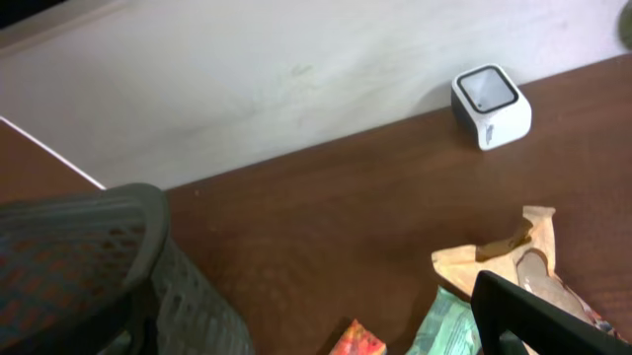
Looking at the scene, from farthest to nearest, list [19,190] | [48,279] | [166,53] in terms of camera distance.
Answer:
[19,190], [166,53], [48,279]

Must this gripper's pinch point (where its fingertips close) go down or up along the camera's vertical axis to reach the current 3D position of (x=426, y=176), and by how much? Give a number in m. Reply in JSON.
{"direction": "up", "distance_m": 0.037}

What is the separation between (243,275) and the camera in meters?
0.531

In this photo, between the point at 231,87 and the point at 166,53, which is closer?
the point at 166,53

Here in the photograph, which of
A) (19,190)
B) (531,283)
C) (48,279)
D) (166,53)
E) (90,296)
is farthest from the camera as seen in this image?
(19,190)

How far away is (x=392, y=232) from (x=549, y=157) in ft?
0.900

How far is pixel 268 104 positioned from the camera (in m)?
0.614

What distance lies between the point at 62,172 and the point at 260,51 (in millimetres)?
496

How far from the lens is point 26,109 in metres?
0.585

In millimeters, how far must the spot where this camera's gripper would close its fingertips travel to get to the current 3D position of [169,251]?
226

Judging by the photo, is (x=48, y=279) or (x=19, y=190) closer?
(x=48, y=279)

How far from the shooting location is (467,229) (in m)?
0.465

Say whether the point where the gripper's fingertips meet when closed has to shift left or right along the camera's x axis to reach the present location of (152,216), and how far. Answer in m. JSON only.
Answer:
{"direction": "left", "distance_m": 0.134}

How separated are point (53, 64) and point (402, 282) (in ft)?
2.158

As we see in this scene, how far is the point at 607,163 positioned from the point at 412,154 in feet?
0.922

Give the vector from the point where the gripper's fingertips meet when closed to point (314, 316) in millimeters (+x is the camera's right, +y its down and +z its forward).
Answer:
(-3, 161, 355)

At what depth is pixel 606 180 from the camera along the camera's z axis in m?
0.447

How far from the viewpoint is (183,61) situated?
54.3 cm

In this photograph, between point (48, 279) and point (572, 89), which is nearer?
point (48, 279)

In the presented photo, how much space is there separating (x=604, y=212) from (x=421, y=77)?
34.7cm

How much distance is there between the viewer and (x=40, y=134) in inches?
24.59

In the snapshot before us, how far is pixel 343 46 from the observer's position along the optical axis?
1.782 ft

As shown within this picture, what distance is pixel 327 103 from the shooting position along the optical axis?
62.2cm

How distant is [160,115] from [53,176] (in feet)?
0.852

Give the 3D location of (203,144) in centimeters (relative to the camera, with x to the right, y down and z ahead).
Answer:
(-23.7, -7.1, 67.1)

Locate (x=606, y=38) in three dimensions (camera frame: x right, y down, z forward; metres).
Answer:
(0.516, -0.249, 0.566)

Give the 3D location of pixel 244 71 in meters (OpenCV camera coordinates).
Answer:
(-0.128, -0.188, 0.563)
